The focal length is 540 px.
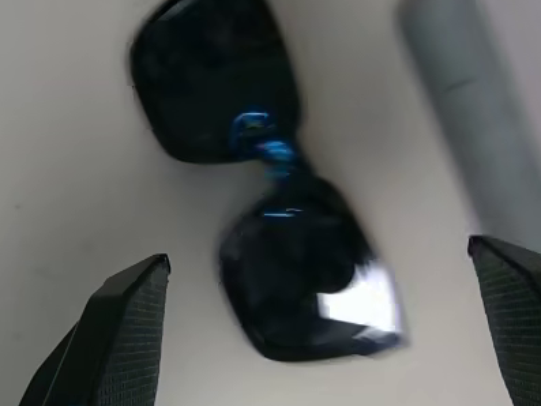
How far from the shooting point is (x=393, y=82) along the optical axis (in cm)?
21.1

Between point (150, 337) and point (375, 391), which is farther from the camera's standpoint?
point (375, 391)

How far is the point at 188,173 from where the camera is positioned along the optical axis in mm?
190

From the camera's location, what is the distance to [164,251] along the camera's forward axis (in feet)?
0.607

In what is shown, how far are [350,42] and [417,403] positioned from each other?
0.462ft

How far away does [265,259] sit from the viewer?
0.183 meters

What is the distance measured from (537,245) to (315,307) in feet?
0.278

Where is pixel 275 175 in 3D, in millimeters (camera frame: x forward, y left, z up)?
(187, -2, 9)

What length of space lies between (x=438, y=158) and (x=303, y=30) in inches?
2.83

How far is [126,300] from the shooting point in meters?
0.099

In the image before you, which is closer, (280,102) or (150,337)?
(150,337)

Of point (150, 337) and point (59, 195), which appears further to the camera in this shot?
point (59, 195)

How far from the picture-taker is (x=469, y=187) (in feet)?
0.689

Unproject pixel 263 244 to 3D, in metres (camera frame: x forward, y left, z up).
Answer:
(0.183, 0.002, -0.014)

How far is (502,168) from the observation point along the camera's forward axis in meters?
0.193

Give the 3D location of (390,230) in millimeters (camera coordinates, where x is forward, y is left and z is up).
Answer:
(204, -46, -11)

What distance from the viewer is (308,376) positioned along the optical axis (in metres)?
0.192

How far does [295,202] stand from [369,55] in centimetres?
6.9

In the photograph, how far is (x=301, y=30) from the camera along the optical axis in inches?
8.05

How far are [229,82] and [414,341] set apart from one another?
0.118 m

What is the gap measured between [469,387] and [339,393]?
0.054 meters
